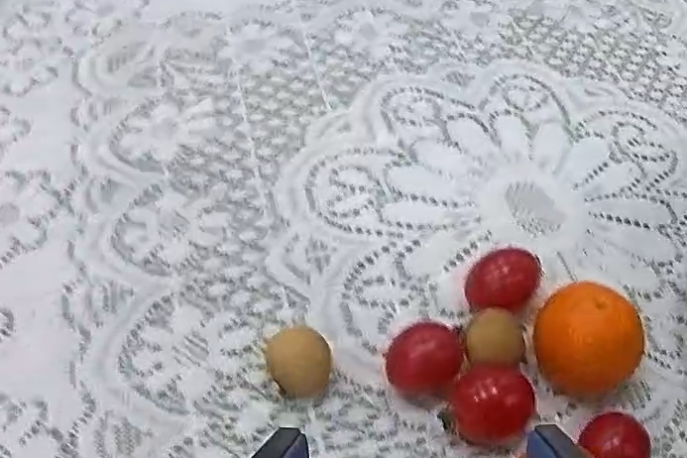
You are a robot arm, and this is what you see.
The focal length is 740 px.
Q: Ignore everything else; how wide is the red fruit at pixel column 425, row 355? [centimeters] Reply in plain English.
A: The span of the red fruit at pixel column 425, row 355 from edge to edge is 3.1 cm.
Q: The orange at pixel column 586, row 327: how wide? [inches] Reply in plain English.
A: To grasp the orange at pixel column 586, row 327, the gripper must open about 1.8 in.
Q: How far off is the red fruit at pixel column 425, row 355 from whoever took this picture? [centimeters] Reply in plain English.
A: The red fruit at pixel column 425, row 355 sits 28.3 cm from the camera.
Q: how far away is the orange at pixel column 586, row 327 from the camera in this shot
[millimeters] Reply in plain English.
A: The orange at pixel column 586, row 327 appears at a camera distance of 282 mm.
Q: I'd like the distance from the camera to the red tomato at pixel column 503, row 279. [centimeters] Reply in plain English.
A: The camera sees the red tomato at pixel column 503, row 279 at a depth of 30.8 cm.
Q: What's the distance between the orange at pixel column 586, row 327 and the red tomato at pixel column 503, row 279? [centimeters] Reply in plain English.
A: The straight-line distance between the orange at pixel column 586, row 327 and the red tomato at pixel column 503, row 279 is 4.4 cm.
